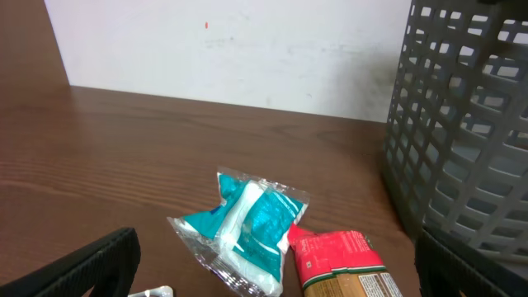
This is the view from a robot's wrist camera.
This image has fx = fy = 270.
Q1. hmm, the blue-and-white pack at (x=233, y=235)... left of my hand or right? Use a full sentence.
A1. Measured against the claw, the blue-and-white pack at (x=233, y=235) lies left.

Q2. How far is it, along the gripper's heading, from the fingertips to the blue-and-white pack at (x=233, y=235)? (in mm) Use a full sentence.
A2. To be level with the blue-and-white pack at (x=233, y=235), the gripper must still advance 102 mm.

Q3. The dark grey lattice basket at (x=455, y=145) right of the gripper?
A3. Yes

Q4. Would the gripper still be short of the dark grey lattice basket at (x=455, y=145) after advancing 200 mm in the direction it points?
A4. No

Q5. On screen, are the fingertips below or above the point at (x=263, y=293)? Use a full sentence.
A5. The fingertips appear above the point at (x=263, y=293) in the picture.

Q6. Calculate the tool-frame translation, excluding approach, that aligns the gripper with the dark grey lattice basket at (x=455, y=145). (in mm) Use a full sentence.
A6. Aligning the claw with the dark grey lattice basket at (x=455, y=145) in the end effector's frame takes 163 mm right and 25 mm down.

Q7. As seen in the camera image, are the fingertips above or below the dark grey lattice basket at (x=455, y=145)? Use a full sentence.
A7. In the camera image, the fingertips are below the dark grey lattice basket at (x=455, y=145).

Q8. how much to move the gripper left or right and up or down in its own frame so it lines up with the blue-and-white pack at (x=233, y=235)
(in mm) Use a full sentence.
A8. The alignment correction needed for the blue-and-white pack at (x=233, y=235) in the tool frame is 27 mm left and 95 mm down.

